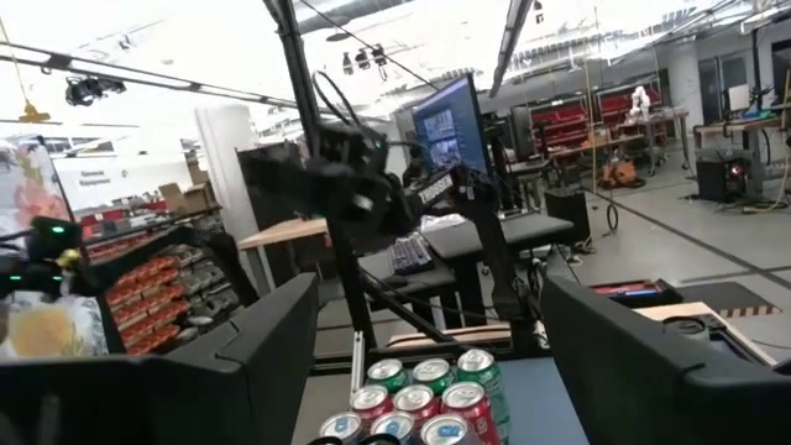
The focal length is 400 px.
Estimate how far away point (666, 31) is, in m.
4.88
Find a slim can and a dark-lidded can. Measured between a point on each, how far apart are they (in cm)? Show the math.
Slim can: at (478, 370), depth ≈ 56.7 cm
Dark-lidded can: at (433, 372), depth ≈ 58.7 cm
Gap across the image ≈ 6.4 cm
Depth gap = 58.7 − 56.7 = 2.0 cm
Total distance = √(gap across the image² + depth gap²) = √(6.4² + 2.0²) = 6.7 cm
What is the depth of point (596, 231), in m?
4.48
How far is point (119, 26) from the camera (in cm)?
343.8
